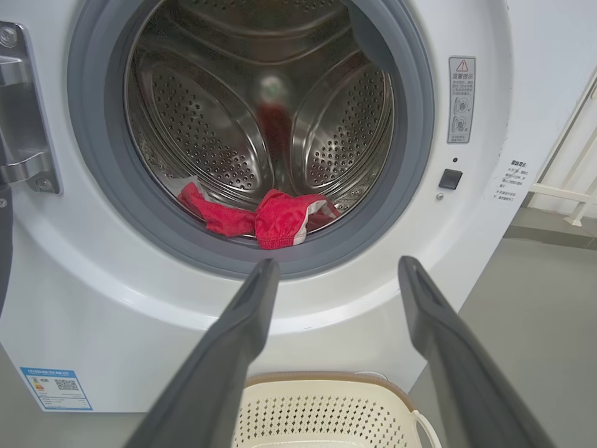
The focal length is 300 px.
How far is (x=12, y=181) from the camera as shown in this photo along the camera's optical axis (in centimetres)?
27.3

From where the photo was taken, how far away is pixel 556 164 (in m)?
1.357

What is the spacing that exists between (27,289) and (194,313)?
0.176 metres

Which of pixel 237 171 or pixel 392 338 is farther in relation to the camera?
pixel 237 171

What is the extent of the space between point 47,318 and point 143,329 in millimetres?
105

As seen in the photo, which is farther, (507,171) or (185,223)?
(185,223)

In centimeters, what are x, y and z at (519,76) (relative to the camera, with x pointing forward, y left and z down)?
(25.9, -20.5, -13.9)

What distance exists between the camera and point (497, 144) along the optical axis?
296 millimetres

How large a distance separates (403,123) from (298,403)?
44.3 centimetres

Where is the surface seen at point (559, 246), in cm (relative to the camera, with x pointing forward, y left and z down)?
(133.8, -131.0, 11.0)

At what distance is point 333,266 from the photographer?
38.3cm

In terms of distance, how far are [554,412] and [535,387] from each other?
6.3 cm

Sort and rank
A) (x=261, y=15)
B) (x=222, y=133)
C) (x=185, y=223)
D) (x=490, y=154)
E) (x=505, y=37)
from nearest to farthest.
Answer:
(x=505, y=37), (x=490, y=154), (x=185, y=223), (x=261, y=15), (x=222, y=133)

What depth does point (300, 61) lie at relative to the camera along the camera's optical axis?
0.572 metres

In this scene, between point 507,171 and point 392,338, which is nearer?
point 507,171

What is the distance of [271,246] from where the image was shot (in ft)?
1.364

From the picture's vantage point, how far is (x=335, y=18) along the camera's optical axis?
0.529 meters

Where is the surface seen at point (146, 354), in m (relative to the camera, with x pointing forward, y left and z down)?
(0.416, 0.201, 0.174)

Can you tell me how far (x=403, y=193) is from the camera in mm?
333

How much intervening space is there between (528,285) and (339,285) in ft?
3.332

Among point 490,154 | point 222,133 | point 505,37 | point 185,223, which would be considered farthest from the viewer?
point 222,133

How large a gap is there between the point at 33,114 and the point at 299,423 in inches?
20.93

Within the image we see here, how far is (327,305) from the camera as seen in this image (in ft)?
1.353
